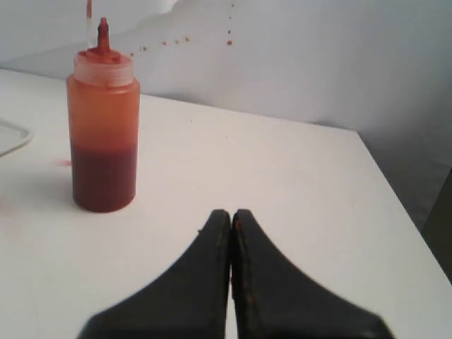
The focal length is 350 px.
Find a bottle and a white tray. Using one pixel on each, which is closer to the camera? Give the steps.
Bottle: pixel (102, 85), depth ≈ 32.7 cm
White tray: pixel (15, 135), depth ≈ 50.3 cm
Depths: 32.7 < 50.3
Closer to the camera: bottle
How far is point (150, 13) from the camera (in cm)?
61.9
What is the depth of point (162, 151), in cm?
53.5
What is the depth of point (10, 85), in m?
0.66
